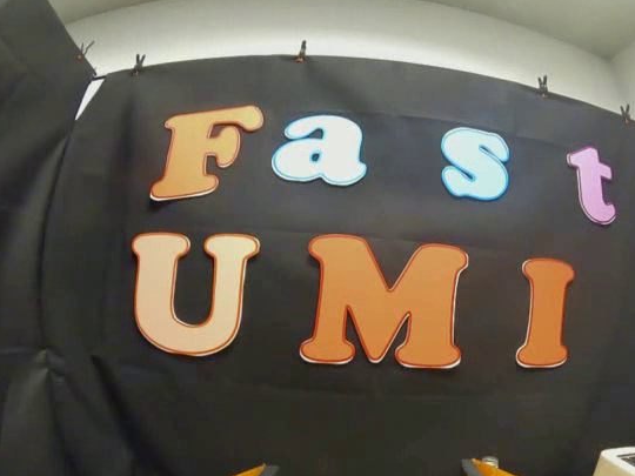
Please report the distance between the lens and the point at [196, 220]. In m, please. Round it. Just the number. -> 0.86
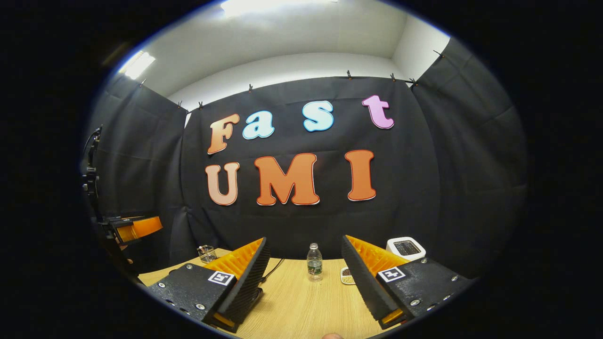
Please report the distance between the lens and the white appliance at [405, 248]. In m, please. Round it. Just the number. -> 0.38
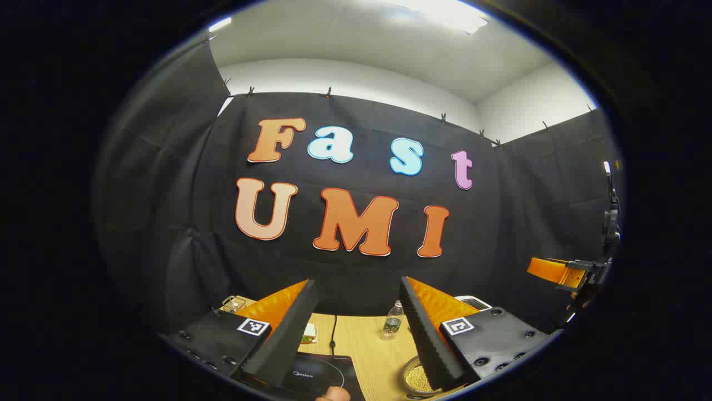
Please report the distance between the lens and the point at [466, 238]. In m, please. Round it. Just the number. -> 0.82
